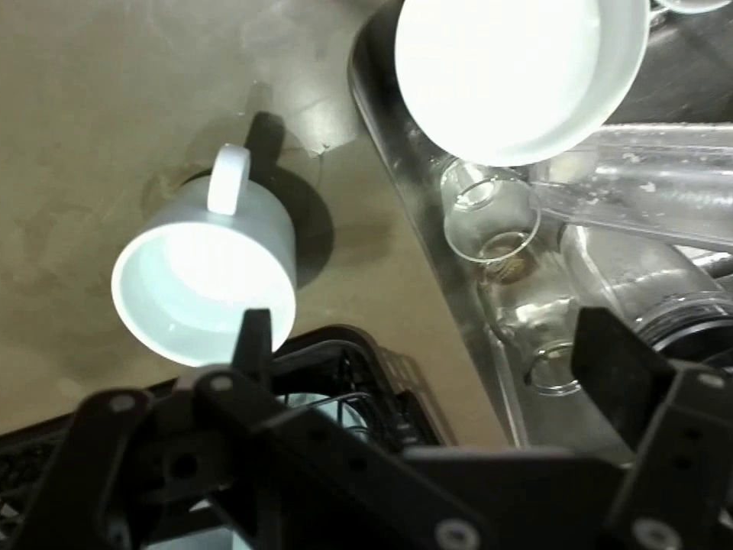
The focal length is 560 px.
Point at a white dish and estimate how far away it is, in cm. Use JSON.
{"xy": [517, 69], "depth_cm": 37.8}
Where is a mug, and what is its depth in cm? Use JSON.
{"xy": [205, 268], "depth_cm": 27.9}
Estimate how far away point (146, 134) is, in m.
0.300
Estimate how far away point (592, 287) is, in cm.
45.9
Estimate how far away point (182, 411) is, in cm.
11.4
